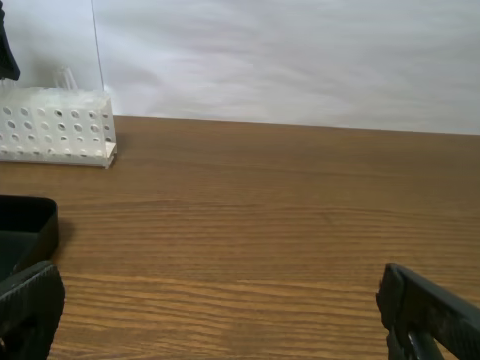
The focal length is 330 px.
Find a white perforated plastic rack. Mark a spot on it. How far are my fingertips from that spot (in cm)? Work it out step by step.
Where the fingertips would meet: pixel (220, 283), depth ≈ 9.9 cm
White perforated plastic rack: pixel (35, 124), depth ≈ 43.3 cm
Forward = object depth - fingertip depth = 43.3 - 9.9 = 33.4 cm
Right of the fingertips ≈ -24.5 cm
Down from the fingertips ≈ -10.9 cm
Straight-line distance = √(forward² + right² + down²) = √(33.4² + (-24.5)² + (-10.9)²) = 42.8 cm
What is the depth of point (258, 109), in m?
0.612
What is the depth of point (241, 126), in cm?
61.0
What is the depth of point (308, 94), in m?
0.592
